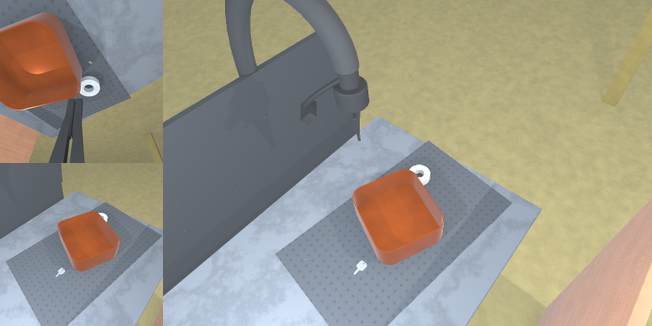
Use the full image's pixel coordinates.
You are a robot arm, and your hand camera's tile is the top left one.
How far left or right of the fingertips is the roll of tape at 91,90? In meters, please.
0.017 m right.
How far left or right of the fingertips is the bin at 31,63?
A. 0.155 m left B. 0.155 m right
A.
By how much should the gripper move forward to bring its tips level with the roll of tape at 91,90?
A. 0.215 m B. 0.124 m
A.
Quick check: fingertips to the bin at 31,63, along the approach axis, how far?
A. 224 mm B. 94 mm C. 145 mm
A.
